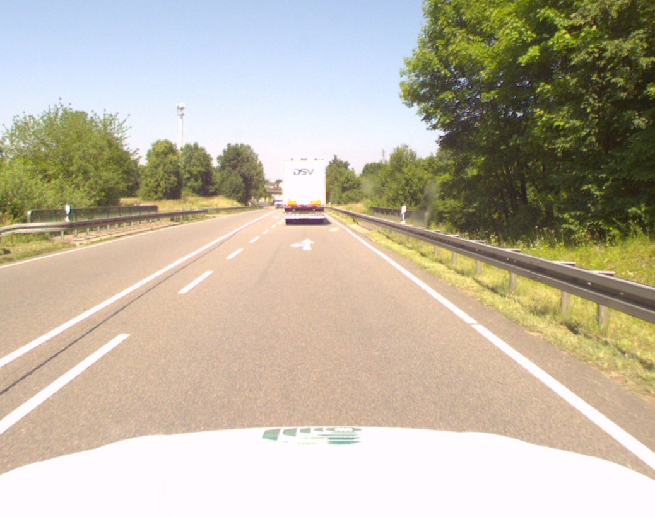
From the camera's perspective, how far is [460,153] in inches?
990

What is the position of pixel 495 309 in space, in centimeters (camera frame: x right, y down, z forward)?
(223, 64, 840)

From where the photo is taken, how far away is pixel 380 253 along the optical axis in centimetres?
1682

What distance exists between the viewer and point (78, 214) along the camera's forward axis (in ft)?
82.6

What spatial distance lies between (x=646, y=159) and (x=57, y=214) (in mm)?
19691

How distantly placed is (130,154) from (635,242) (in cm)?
3963

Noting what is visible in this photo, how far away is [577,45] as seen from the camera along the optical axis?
47.6ft

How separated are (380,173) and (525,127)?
119 feet

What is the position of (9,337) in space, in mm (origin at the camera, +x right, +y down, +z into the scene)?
(-3565, 863, 6824)

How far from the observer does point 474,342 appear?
263 inches

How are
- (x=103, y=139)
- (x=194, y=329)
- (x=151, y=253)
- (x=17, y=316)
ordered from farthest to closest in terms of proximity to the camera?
(x=103, y=139), (x=151, y=253), (x=17, y=316), (x=194, y=329)

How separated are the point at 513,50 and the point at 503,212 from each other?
874cm

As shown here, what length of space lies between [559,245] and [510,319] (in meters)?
9.92

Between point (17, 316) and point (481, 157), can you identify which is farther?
point (481, 157)

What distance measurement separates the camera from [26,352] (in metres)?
6.21

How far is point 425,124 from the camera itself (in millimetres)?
27625

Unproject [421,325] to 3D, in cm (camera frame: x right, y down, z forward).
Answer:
(109, 76, 741)

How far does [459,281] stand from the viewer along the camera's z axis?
1094 centimetres

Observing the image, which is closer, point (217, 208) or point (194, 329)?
point (194, 329)

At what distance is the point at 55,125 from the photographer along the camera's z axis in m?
39.9

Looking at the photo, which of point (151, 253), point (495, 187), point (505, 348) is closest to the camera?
point (505, 348)

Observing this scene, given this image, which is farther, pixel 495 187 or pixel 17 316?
pixel 495 187

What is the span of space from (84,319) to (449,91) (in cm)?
1843
